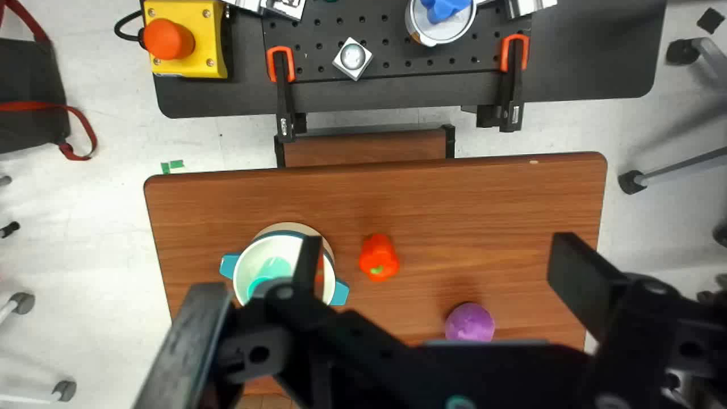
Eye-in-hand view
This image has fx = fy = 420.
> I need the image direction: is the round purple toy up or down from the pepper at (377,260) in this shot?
down
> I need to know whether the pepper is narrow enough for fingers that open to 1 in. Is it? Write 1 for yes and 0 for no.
0
